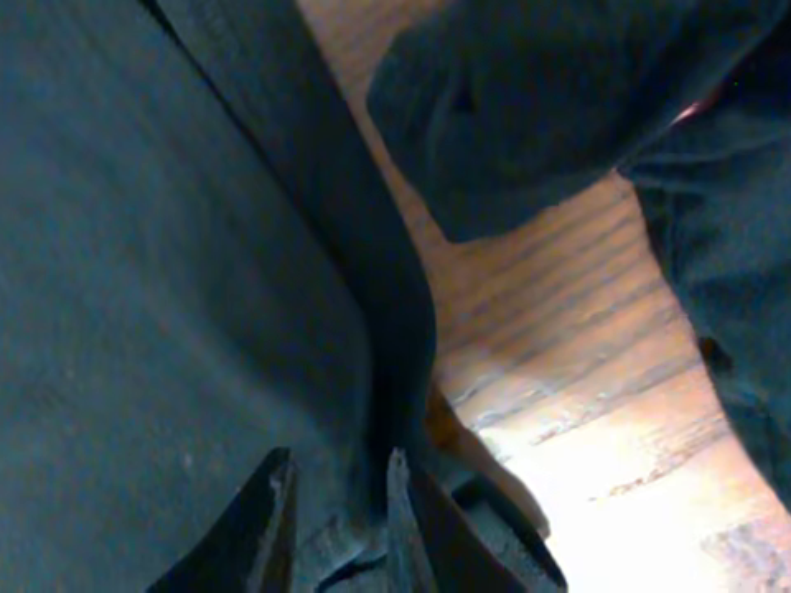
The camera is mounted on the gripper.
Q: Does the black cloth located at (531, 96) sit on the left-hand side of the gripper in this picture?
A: No
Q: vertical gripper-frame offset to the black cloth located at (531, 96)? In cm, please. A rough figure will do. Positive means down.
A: -7
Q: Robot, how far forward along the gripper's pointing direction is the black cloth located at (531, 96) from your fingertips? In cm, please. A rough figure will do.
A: 1
